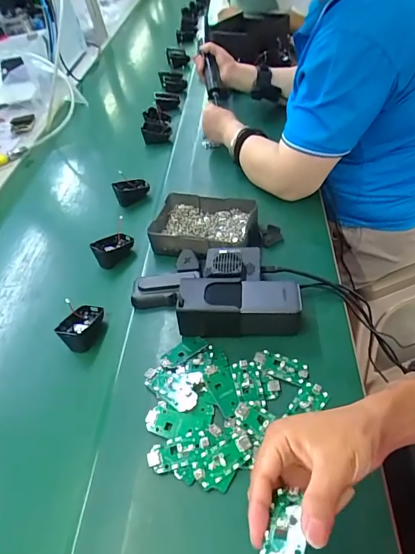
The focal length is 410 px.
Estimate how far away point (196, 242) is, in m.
0.65
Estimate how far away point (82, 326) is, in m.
0.56
